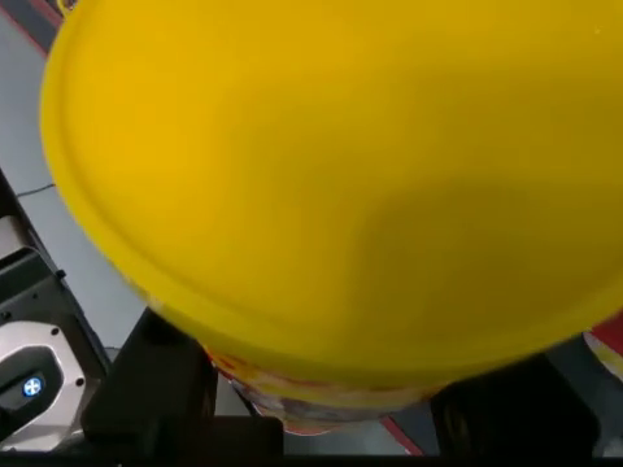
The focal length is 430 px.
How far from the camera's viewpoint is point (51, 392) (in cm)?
36.8

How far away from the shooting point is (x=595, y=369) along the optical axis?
2.030 ft

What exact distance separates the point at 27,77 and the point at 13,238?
1573mm

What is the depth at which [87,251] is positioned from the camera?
1312 millimetres

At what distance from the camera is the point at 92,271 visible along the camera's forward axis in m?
1.29

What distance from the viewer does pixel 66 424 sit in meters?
0.35

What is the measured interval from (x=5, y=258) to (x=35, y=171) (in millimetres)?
1241

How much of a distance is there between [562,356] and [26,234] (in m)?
0.71

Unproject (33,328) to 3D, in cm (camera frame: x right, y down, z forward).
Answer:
(-26.8, 9.2, 39.0)

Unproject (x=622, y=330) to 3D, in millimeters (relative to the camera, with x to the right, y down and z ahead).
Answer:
(181, 57, 265)

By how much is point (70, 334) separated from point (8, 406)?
0.08 m

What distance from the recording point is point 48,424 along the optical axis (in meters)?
0.35

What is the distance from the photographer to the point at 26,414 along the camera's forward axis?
358 mm

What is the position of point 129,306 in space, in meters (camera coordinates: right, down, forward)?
(-0.546, 0.220, 1.238)

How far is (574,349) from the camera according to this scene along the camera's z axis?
0.63 meters

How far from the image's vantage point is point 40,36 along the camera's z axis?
5.149 feet
